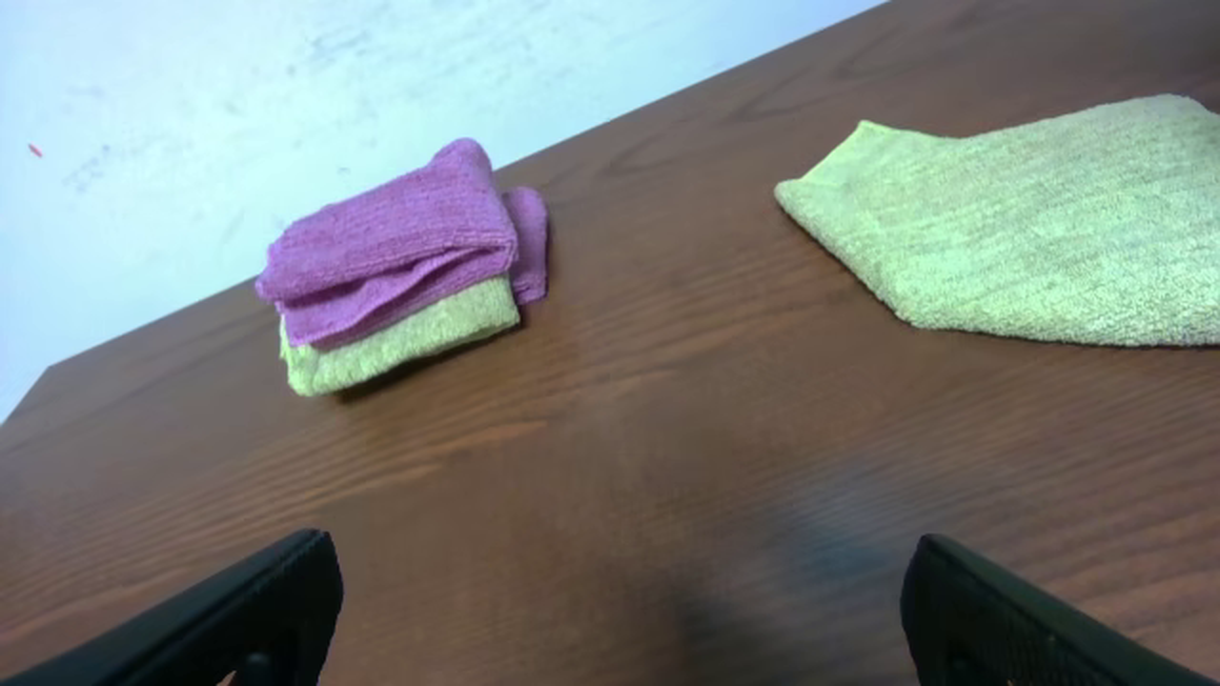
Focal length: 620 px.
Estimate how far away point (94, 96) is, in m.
0.507
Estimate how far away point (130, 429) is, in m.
0.481
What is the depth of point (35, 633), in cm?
34.8
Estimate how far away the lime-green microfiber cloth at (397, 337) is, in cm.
36.9
